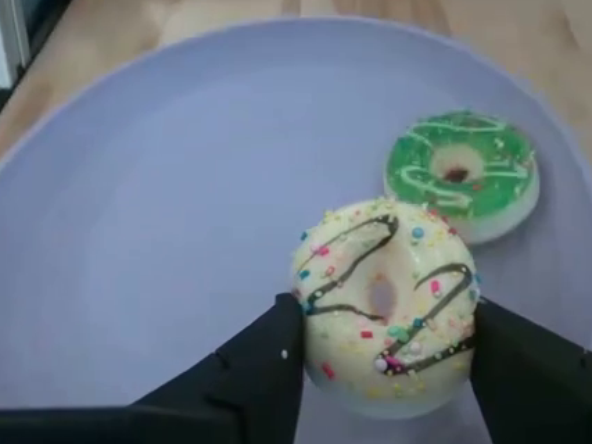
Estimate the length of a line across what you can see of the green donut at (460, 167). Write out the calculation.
Real size ≈ 4.8 cm
Opposite edges: (405, 132), (532, 209)
Apparent size = √((532 - 405)² + (209 - 132)²) = 149 px
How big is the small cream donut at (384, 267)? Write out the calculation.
Real size ≈ 4.7 cm
Opposite edges: (371, 201), (407, 416)
Apparent size = √((407 - 371)² + (416 - 201)²) = 218 px
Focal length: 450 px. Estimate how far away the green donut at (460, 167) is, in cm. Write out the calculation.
Distance from the camera = focal length · real size / apparent size = 450 · 4.8 / 149 = 14.5 cm
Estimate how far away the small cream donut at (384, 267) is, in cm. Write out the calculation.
Distance from the camera = focal length · real size / apparent size = 450 · 4.7 / 218 = 9.7 cm
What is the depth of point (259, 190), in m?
0.161
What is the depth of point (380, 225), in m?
0.100
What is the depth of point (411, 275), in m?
0.095
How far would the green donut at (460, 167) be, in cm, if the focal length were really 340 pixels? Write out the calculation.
Distance from the camera = focal length · real size / apparent size = 340 · 4.8 / 149 = 11.0 cm
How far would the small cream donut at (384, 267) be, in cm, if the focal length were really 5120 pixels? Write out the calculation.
Distance from the camera = focal length · real size / apparent size = 5120 · 4.7 / 218 = 110.4 cm
